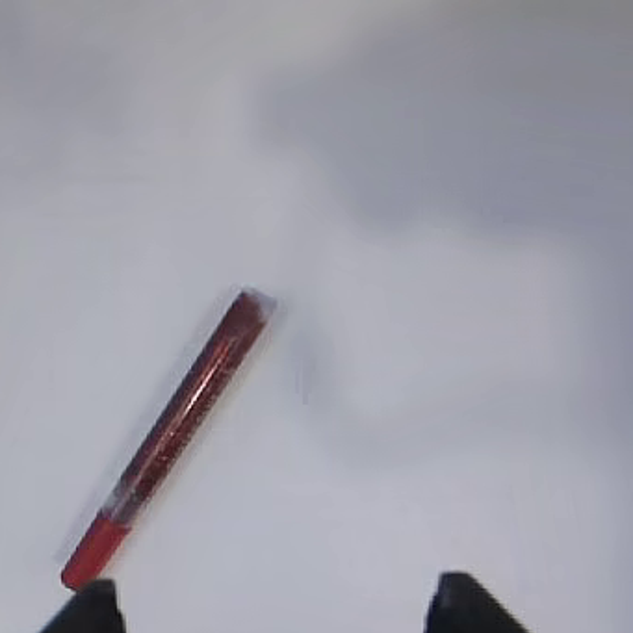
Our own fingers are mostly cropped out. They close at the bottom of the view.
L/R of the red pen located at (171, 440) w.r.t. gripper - left
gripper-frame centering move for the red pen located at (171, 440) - 0.032 m left, 0.073 m down
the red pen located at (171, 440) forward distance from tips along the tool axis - 0.197 m
